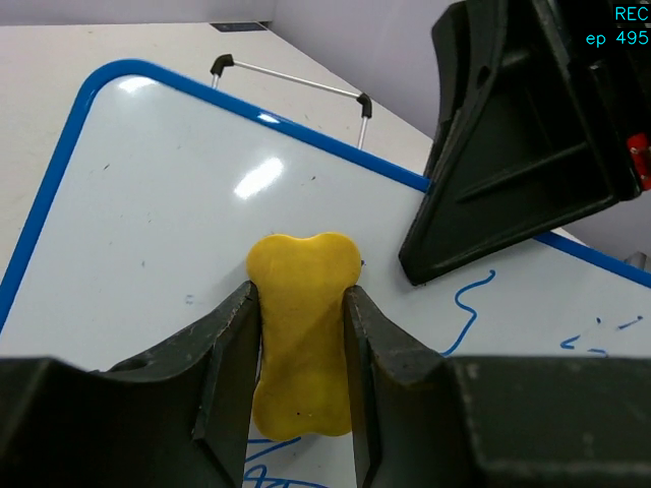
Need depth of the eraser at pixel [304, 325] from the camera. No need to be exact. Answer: Around 0.14 metres.
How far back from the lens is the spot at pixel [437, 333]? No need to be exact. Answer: Around 0.16 metres.
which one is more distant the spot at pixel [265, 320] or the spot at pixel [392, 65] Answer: The spot at pixel [392, 65].
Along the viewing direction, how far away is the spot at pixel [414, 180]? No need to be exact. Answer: Around 0.16 metres.
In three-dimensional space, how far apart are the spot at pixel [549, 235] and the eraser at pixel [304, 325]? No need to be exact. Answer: Around 0.11 metres.
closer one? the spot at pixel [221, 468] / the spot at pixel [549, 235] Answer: The spot at pixel [221, 468].
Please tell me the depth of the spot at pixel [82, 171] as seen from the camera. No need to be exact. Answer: Around 0.14 metres.
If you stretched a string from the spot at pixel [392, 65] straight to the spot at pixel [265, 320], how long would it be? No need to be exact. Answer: Around 0.65 metres.
